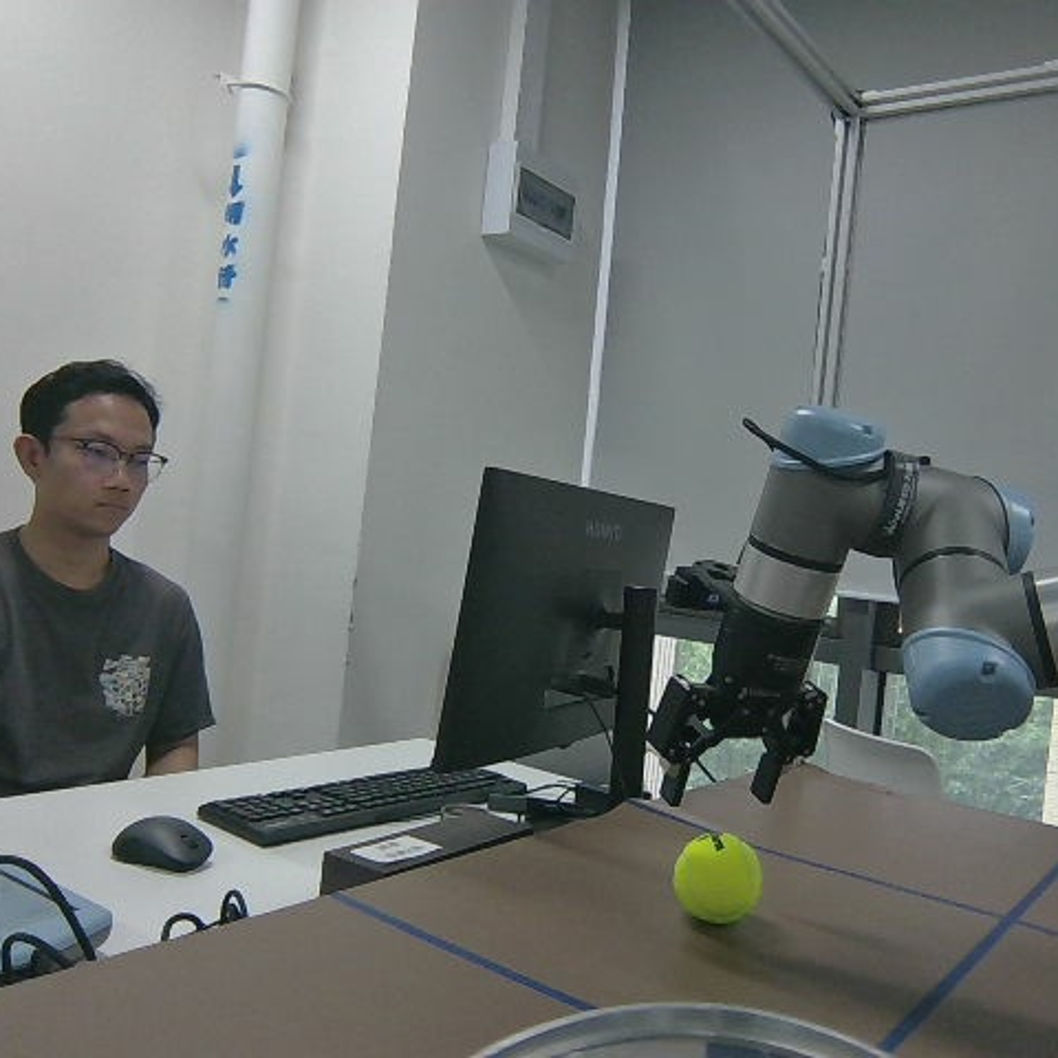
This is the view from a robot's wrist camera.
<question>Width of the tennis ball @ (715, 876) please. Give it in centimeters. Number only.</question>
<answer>6.7</answer>
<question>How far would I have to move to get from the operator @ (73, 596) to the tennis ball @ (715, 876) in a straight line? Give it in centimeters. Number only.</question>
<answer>120.2</answer>
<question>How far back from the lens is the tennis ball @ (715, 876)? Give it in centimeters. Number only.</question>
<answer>77.1</answer>
